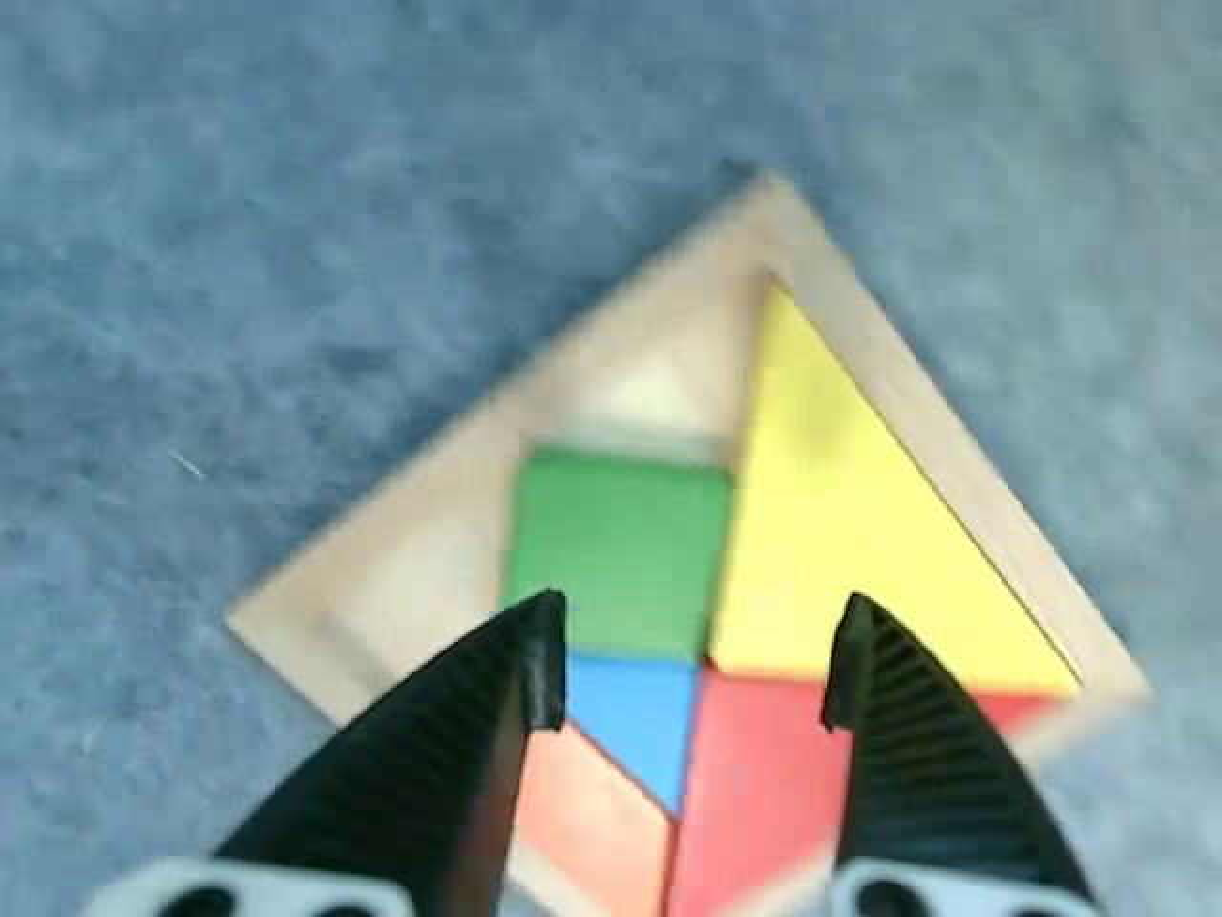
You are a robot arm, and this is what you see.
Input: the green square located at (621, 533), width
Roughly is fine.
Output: 3 centimeters
